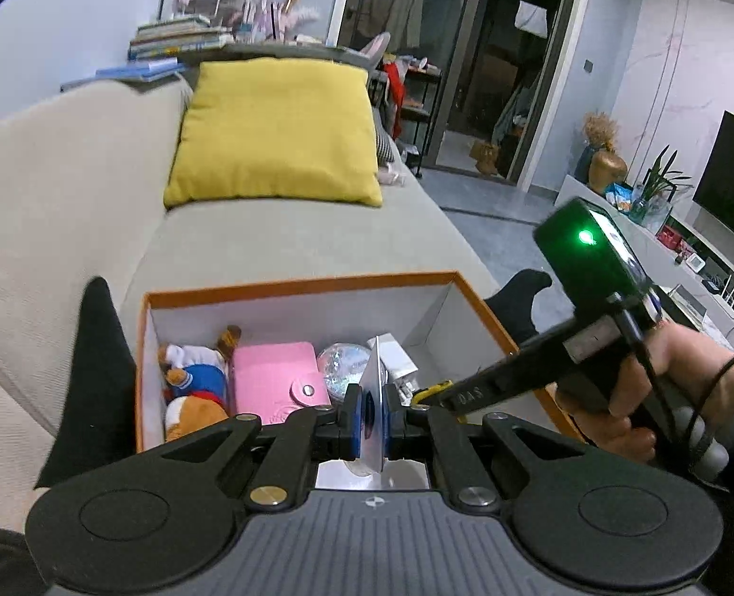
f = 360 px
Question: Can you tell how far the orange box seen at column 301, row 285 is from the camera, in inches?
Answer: 11.5 in.

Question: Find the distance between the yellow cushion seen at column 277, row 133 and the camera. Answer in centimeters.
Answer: 65.1 cm.

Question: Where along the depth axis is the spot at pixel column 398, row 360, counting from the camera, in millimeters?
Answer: 350 mm.

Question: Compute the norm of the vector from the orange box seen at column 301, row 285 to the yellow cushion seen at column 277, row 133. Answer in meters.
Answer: 0.498 m.

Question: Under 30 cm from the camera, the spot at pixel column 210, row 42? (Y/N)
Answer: N.

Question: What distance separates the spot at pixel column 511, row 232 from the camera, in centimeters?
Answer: 188.3 cm.

